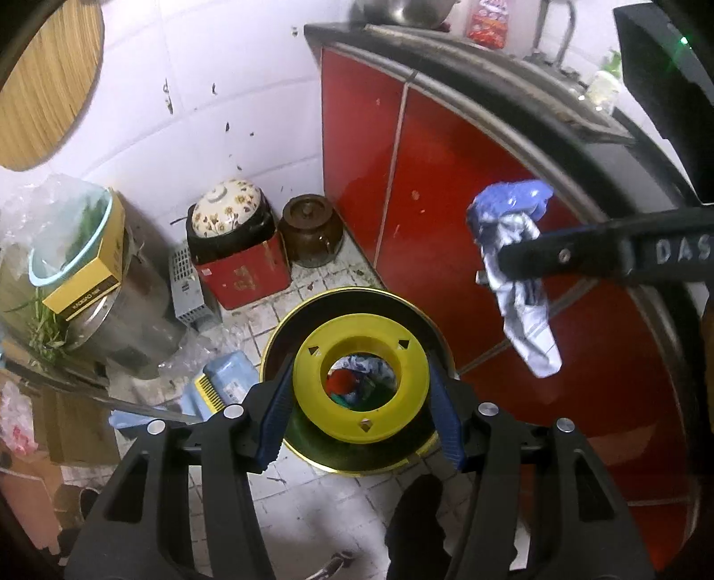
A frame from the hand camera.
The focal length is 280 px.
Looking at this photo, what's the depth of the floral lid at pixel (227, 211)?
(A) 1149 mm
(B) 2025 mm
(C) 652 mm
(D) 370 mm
C
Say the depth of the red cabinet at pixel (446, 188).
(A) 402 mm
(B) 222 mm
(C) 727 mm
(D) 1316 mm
A
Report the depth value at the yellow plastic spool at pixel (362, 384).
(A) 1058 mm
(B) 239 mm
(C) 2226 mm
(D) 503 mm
D
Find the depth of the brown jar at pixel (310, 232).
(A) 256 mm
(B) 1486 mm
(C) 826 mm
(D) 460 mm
C
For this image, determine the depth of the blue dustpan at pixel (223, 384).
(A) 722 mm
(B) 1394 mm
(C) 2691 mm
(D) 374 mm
A
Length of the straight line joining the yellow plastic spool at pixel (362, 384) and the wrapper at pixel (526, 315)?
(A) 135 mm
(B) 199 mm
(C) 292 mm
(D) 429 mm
D
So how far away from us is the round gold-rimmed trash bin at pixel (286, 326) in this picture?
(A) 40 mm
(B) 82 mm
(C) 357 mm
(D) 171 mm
C
